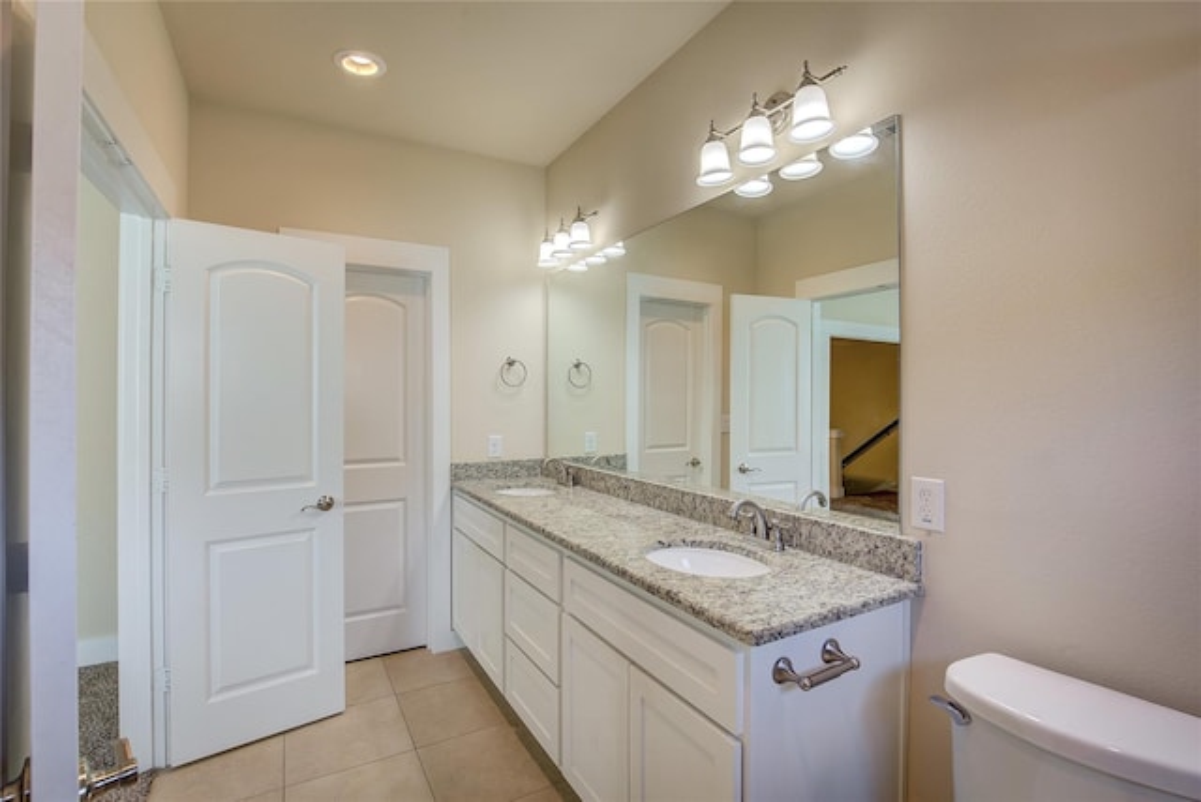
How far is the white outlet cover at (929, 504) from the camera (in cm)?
133.0
